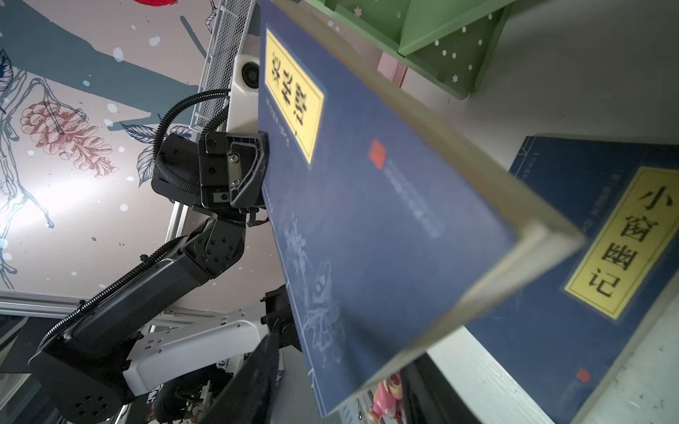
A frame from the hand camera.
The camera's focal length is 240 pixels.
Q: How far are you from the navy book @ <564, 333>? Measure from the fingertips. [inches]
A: 7.4 in
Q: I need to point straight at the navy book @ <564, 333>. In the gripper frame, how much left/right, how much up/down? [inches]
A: Right by 6.5 in and down by 2.6 in
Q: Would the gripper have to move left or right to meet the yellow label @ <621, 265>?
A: Right
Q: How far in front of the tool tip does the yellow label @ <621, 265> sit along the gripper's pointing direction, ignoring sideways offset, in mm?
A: 60 mm
